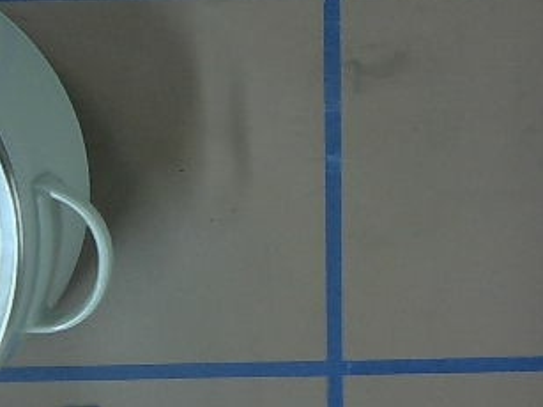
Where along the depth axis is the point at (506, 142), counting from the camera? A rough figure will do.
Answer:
49 cm.
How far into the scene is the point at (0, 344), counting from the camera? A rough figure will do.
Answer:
38 cm.
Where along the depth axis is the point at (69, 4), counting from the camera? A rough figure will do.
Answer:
47 cm.
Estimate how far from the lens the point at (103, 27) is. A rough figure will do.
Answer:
48 cm.
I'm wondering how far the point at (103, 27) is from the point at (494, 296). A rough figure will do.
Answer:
29 cm.
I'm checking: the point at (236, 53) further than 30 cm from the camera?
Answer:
Yes.
